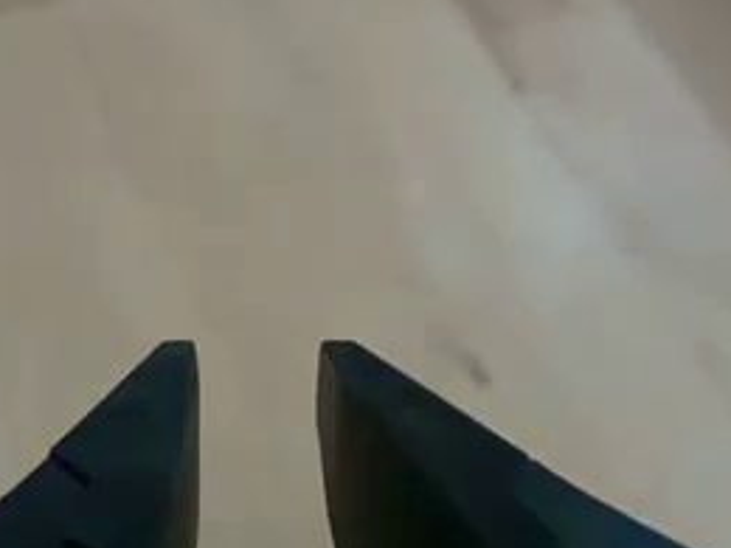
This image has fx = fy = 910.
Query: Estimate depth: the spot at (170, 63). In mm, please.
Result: 226 millimetres
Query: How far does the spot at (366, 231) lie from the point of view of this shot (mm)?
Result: 228 millimetres
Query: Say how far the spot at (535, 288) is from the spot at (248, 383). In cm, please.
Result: 8.1 centimetres
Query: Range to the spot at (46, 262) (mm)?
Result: 189 millimetres
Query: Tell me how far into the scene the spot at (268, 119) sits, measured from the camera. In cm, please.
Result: 23.1 centimetres
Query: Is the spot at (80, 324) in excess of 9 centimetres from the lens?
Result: yep
